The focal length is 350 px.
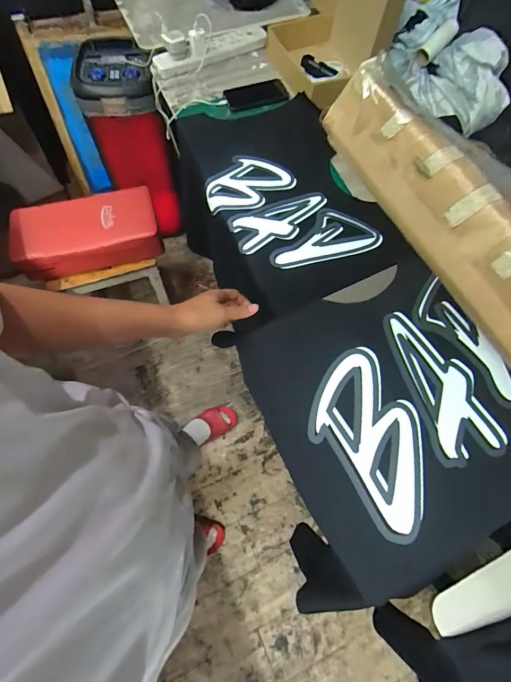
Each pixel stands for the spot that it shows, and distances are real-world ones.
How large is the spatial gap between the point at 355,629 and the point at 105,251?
139.3 cm

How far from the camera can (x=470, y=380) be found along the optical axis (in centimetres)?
52.9

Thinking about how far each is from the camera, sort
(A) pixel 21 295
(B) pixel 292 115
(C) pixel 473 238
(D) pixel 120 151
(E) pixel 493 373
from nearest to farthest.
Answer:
(C) pixel 473 238, (A) pixel 21 295, (E) pixel 493 373, (B) pixel 292 115, (D) pixel 120 151

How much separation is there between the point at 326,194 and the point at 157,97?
1.905 feet

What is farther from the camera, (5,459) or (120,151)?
(120,151)

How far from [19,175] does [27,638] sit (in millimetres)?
1664

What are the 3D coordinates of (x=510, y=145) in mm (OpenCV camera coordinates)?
(615, -471, 826)

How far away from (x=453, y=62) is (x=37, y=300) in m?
1.005

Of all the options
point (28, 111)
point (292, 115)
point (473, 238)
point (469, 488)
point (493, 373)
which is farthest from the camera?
point (28, 111)

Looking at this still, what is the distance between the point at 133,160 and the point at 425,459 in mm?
1278

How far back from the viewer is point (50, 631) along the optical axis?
183 millimetres

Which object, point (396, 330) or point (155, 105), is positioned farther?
point (155, 105)

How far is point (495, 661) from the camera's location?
1.668 feet

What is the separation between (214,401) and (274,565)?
597 mm

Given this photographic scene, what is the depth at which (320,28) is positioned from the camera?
93.7 cm

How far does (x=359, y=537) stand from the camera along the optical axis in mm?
460

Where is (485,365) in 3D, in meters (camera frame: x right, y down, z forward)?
(0.353, 0.037, 0.539)

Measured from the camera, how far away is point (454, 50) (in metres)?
0.792

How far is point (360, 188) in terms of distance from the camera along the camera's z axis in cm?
85.1

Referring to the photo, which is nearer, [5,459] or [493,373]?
[5,459]

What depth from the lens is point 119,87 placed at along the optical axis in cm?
101.0

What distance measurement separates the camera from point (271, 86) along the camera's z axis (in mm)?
896

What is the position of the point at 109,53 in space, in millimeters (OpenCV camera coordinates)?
(-444, -876, 1027)
